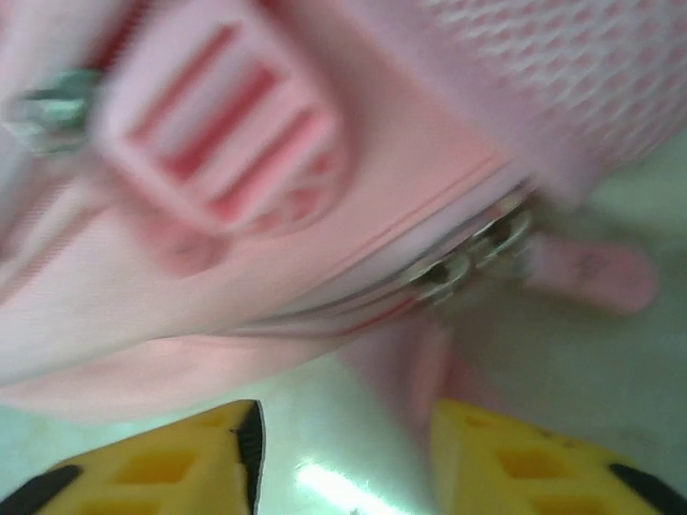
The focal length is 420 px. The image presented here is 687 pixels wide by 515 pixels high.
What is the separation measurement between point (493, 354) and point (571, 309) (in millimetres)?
21

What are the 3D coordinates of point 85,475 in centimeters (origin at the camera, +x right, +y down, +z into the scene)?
(-3.9, 3.2, 6.1)

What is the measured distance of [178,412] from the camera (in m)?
0.148

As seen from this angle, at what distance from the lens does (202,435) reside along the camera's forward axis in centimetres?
7.4

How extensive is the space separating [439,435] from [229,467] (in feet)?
0.148

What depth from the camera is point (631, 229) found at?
0.094 meters

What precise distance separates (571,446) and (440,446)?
30 millimetres

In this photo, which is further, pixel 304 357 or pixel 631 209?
pixel 304 357

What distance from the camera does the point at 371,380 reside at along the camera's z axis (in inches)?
4.61

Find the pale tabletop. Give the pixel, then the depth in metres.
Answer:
(601,354), 0.094 metres

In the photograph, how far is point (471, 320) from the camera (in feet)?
0.356

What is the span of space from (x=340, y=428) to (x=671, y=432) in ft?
0.257

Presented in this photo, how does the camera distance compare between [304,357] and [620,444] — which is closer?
[620,444]

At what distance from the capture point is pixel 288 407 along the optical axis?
13.2cm

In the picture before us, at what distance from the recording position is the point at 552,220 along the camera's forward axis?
10.0 centimetres

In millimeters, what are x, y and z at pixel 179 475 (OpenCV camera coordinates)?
(-26, 35, 66)

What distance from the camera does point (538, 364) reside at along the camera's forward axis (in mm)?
100

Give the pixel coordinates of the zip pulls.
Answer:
(472, 252)

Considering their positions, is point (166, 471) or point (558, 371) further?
point (558, 371)
